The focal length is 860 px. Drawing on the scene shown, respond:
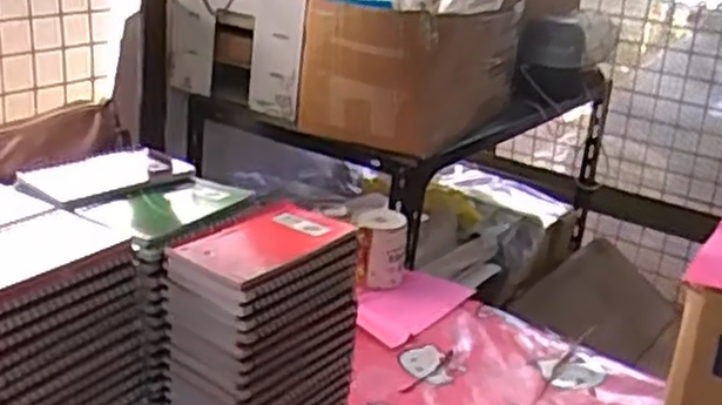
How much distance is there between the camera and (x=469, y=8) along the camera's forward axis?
1220 mm

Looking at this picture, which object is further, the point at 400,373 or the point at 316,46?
the point at 316,46

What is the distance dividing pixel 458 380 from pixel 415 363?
0.059 m

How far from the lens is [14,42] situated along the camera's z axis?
1243mm

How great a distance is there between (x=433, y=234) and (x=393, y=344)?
0.447 meters

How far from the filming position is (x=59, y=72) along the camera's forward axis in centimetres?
130.4

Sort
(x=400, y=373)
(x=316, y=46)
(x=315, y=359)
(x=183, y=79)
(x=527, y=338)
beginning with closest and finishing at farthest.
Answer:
(x=315, y=359)
(x=400, y=373)
(x=527, y=338)
(x=316, y=46)
(x=183, y=79)

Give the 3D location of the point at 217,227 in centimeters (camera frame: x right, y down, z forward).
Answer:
(-11.4, 2.0, 68.6)

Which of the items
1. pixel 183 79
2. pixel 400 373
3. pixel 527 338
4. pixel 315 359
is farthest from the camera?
pixel 183 79

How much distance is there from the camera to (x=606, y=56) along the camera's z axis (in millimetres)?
1827

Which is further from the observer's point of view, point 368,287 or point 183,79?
point 183,79

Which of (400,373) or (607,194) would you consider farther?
(607,194)

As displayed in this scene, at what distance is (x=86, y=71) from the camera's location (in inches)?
53.00

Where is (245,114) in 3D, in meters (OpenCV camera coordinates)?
(-0.188, -0.144, 1.399)

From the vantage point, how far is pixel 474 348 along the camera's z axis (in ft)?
3.565

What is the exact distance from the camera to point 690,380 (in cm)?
64.0

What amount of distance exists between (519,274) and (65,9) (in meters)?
0.907

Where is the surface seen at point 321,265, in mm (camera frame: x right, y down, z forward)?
(-31, 49, 661)

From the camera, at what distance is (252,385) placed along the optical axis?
0.634 meters

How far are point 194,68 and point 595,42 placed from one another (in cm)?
81.6

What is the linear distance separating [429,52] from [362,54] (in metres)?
0.093

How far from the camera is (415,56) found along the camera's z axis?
1179 mm

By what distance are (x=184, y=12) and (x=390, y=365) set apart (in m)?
0.734
